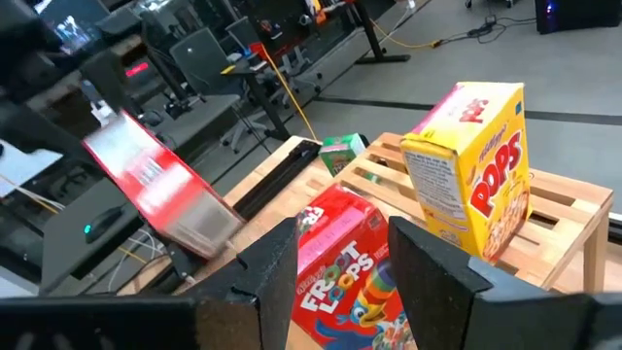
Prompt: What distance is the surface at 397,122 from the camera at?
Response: The camera is 2.360 m from the surface at 397,122.

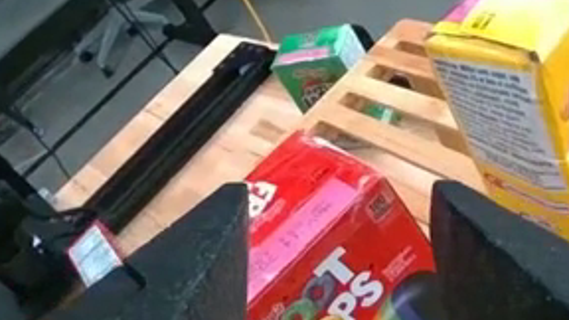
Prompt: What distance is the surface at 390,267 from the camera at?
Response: The camera is 0.182 m from the surface at 390,267.

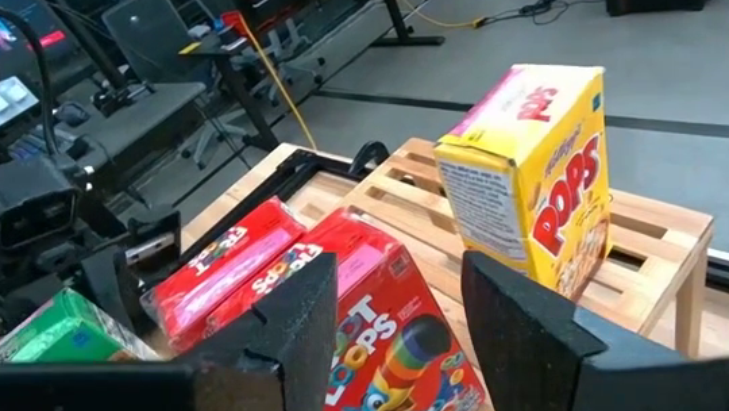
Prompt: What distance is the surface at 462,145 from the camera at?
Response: The camera is 0.180 m from the surface at 462,145.

